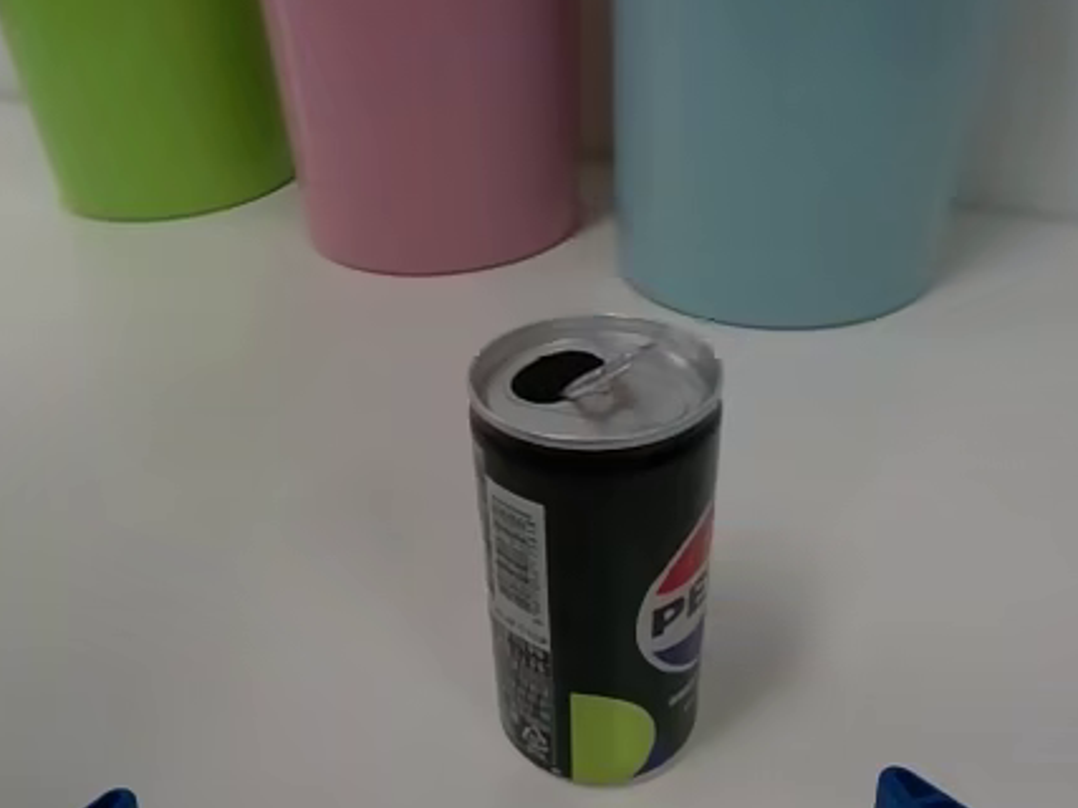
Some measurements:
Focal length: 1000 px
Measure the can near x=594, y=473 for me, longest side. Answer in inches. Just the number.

4.4

